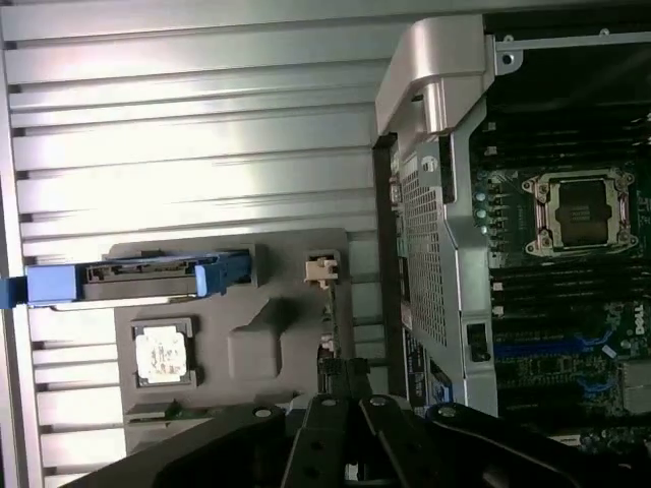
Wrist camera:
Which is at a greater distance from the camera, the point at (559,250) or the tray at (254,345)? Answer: the point at (559,250)
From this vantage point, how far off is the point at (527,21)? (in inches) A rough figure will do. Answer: 8 in
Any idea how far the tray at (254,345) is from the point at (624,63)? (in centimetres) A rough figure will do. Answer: 28 cm
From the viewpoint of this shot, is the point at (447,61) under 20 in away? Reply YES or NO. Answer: YES
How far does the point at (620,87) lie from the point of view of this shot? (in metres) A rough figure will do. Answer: 0.31 m
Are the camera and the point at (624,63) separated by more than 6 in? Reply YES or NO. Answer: YES
